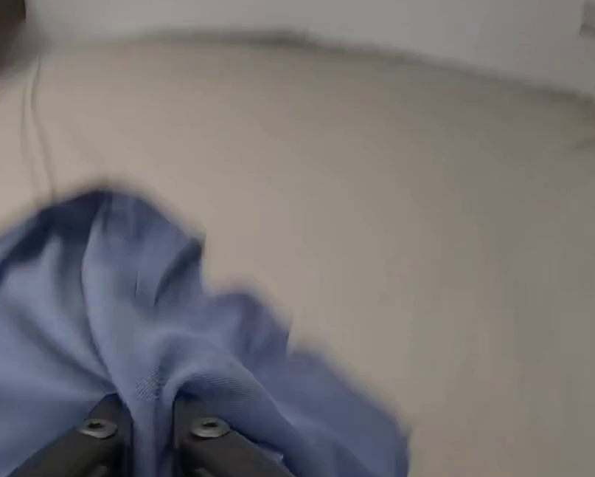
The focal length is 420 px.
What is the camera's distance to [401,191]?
0.51 metres

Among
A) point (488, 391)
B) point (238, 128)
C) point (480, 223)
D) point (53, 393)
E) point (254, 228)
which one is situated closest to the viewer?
point (53, 393)

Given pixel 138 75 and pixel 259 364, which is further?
pixel 138 75

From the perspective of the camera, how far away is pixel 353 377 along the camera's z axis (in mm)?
285

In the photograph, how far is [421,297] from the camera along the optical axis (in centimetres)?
36.0

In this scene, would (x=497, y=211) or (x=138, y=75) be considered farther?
(x=138, y=75)

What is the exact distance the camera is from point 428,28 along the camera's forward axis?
1.16m

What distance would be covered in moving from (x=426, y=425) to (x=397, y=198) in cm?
28.7

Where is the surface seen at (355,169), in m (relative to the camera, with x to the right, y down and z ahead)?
(0.076, -0.086, 0.541)

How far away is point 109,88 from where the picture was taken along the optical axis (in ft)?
2.48

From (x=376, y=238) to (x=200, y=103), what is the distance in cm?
44.0

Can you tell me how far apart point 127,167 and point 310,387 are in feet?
1.21

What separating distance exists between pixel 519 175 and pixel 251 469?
0.64 metres

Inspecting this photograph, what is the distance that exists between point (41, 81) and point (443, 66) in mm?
1115

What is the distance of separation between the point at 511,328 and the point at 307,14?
1117 mm

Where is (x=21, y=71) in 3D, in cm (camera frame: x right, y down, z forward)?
(-70.2, -44.9, 87.5)

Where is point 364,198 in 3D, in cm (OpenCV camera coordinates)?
(7.8, -4.5, 48.5)

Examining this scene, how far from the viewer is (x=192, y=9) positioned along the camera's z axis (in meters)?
1.17

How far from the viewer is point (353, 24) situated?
1178 millimetres

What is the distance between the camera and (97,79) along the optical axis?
81.3cm

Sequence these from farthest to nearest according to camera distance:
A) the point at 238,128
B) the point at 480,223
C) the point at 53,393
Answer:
the point at 238,128 > the point at 480,223 > the point at 53,393

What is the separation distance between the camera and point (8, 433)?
0.562 ft

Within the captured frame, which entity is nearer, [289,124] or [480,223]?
[480,223]
